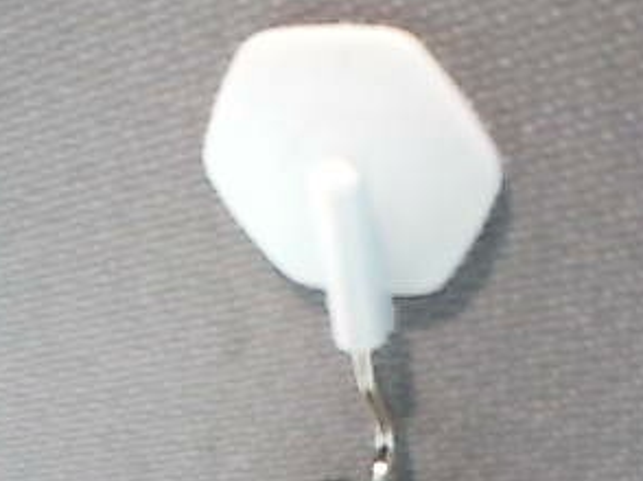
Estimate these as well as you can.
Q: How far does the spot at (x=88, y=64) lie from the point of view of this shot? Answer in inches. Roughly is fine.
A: Maybe 4 in.
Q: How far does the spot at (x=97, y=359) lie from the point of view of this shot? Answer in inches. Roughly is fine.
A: Maybe 5 in.
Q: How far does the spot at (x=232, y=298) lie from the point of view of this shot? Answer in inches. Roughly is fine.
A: Maybe 5 in.
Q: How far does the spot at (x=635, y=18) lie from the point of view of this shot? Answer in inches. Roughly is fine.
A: Maybe 3 in.
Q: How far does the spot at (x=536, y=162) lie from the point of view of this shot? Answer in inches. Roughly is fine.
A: Maybe 4 in.
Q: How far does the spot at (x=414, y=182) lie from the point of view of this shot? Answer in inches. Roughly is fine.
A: Maybe 4 in.
